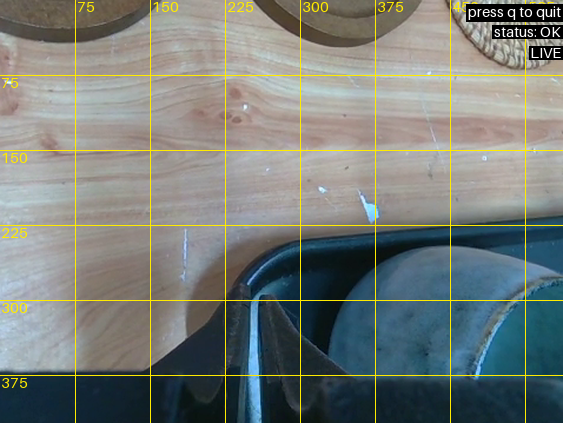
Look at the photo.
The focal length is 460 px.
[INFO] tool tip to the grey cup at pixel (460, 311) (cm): 6.6
